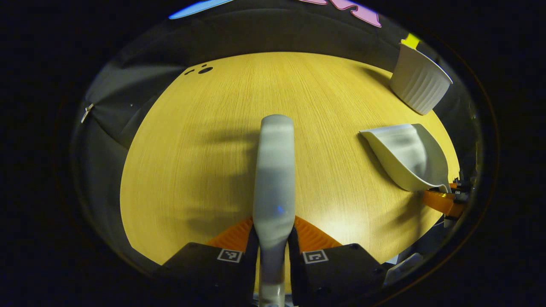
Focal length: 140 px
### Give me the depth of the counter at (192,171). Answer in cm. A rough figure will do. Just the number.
18

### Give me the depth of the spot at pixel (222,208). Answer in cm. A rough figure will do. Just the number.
16

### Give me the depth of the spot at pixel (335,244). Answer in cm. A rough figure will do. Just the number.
8

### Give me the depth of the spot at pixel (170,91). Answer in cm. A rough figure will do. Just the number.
30

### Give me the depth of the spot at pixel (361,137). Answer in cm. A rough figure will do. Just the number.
20

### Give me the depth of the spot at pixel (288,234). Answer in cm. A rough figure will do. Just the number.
10

